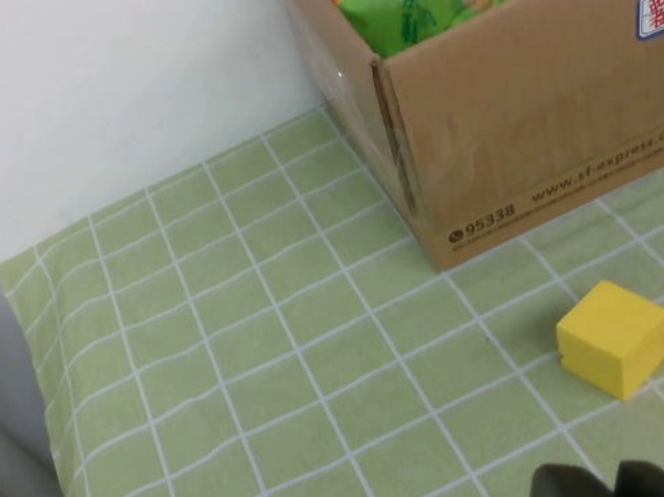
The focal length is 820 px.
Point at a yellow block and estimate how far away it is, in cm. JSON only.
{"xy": [614, 337], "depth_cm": 38.3}
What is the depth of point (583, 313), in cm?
39.7
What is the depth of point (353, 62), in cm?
41.0
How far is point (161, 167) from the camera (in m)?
0.642
